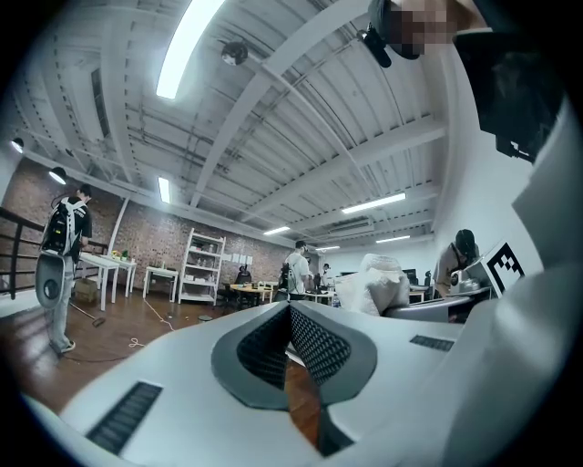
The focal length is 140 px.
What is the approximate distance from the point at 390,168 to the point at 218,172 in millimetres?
3505

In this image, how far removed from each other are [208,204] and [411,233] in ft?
25.092

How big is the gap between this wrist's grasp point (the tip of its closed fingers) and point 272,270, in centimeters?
584.2

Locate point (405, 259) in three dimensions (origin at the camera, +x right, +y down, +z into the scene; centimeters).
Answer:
(460.5, 112.5, 449.3)

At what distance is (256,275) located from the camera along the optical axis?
5078 mm

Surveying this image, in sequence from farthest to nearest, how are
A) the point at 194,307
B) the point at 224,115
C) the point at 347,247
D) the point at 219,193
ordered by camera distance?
the point at 347,247, the point at 219,193, the point at 194,307, the point at 224,115

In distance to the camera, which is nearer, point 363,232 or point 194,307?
point 194,307

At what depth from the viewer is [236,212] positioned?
14.827 ft

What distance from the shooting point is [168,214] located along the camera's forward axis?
330.2 centimetres

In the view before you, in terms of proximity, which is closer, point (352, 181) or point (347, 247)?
point (352, 181)

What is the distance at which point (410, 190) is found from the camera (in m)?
2.552

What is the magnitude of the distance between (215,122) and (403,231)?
6759 millimetres

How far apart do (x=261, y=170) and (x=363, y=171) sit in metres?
1.976

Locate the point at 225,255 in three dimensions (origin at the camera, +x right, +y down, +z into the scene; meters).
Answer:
(-2.231, 0.837, 4.406)

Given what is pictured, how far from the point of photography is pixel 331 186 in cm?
291.2

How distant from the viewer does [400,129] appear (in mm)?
1314

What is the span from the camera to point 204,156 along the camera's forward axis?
214.8 cm

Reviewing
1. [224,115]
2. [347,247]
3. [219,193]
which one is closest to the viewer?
[224,115]

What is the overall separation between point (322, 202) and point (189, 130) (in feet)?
10.840

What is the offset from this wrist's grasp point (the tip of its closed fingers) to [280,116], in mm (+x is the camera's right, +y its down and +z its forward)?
(-147, -1576, 1389)

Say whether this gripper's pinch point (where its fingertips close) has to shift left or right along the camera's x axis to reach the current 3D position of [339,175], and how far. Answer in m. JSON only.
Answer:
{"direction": "right", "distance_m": 0.818}

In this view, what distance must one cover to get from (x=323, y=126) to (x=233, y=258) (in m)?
4.572

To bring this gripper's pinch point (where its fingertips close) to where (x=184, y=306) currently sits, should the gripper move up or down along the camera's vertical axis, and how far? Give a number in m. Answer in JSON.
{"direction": "down", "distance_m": 1.794}

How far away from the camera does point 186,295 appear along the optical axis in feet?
10.008

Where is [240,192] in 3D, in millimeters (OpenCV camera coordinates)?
(-1294, -1005, 3393)

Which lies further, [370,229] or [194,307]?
[370,229]

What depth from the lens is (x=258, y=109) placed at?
4.616 feet
